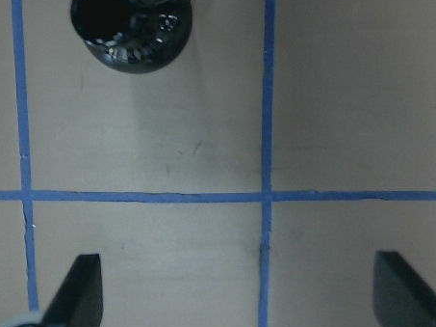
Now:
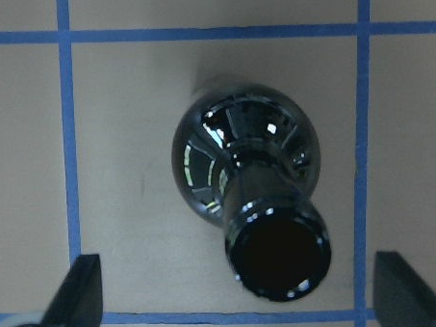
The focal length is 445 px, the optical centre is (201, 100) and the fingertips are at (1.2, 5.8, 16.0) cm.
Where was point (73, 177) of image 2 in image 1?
[22, 70]
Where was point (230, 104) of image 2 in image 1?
out of view
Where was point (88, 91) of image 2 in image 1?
out of view
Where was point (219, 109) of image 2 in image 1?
out of view
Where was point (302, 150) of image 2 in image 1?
[174, 12]
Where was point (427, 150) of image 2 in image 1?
[325, 57]
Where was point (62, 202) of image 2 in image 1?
[12, 92]
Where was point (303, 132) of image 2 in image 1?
[181, 4]
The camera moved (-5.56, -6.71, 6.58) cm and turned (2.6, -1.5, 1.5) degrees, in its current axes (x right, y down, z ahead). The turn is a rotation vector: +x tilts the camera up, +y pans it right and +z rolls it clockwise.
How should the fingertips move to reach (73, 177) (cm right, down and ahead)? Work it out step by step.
Same point in image 1: (22, 70)
Lens distortion: small
Without the rotation = (22, 70) rotated by (-2.6, 1.5, -1.5) degrees = (35, 95)
Parallax in y = 95 - 177 = -82 px
Pixels from centre = 95 - 100 = -5 px
Depth = (focal length × move down - pixels from centre × move ahead) / parallax = (445 × (-6.71) - (-5) × 6.58) / (-82) = (-2985.95 - (-32.9)) / (-82) = -2953.05 / (-82) = 36.0 cm
Right of the camera = (x - centre x) × depth / focal length = (73 - 201) × 36.0 / 445 = -10.4 cm
Down from the camera = (y - centre y) × depth / focal length = (177 - 100) × 36.0 / 445 = 6.2 cm
From the fingertips = (right, down, depth) - fingertips = (-10.4, 6.2, 36.0) - (1.2, 5.8, 16.0) = (-11.6, 0.4, 20.0) cm
Would the fingertips close on that exact spot? no
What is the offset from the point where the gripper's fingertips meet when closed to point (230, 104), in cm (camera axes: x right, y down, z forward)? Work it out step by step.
Same point in image 1: out of view, so can't triangulate
Depth ≈ 20.6 cm
Right of the camera = (x - centre x) × depth / focal length = (230 - 201) × 20.6 / 445 = 1.3 cm
Down from the camera = (y - centre y) × depth / focal length = (104 - 100) × 20.6 / 445 = 0.2 cm
From the fingertips = (right, down, depth) - fingertips = (1.3, 0.2, 20.6) - (1.2, 5.8, 16.0) = (0.1, -5.6, 4.6) cm
Would the fingertips close on that exact spot? no
